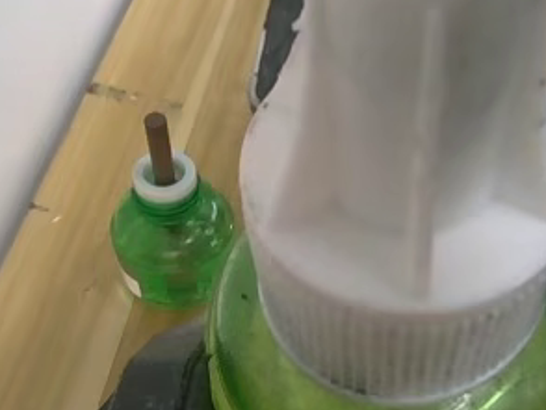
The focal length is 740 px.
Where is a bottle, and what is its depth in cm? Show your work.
Location: (171, 230)
Edge pixels: (147, 302), (194, 163)
Size in pixels = sqrt((194 - 147)**2 + (302 - 163)**2) = 147 px
Physical size ~ 5.2 cm
Distance = focal length * physical size / size in pixels = 740 * 5.2 / 147 = 26.2 cm
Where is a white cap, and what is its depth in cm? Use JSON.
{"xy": [381, 238], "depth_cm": 5.6}
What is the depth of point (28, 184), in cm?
29.2
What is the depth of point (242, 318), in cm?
7.4
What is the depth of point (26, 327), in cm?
25.2
